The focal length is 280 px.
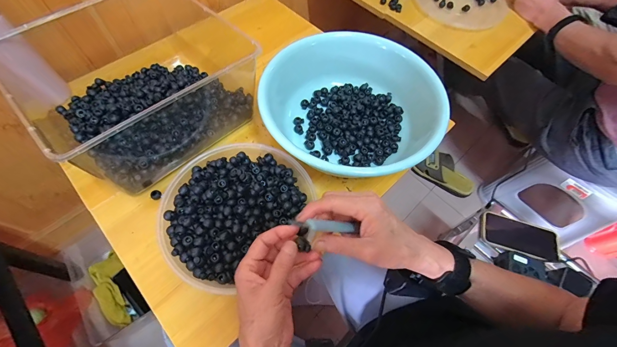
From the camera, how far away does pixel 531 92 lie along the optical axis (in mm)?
763

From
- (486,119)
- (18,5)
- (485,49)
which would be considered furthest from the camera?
(486,119)

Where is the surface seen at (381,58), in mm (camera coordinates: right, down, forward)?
(139, -220, 533)

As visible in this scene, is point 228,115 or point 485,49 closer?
point 228,115

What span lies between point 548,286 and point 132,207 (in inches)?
22.30

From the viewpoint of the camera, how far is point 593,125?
0.640 metres

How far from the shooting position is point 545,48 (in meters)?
0.746

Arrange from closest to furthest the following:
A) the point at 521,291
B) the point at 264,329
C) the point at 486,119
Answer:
the point at 264,329
the point at 521,291
the point at 486,119

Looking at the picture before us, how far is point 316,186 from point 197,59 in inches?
15.66

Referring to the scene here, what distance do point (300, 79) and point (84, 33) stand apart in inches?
17.17

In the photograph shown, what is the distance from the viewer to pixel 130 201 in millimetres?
451

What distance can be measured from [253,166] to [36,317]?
0.806 metres

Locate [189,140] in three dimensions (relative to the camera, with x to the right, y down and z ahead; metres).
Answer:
(-0.189, -0.052, 0.447)

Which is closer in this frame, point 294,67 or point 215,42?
point 294,67

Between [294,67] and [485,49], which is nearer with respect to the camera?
[294,67]

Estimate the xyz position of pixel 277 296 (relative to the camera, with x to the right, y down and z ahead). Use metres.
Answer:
(-0.029, 0.116, 0.264)

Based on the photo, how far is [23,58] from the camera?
18.41 inches

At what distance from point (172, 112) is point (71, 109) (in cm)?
18.1

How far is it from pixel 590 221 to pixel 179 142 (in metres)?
1.035

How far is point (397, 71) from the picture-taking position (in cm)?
53.0

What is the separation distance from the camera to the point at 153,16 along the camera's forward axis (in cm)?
61.0

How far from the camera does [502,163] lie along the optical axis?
1108 mm

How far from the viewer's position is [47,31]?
1.676ft
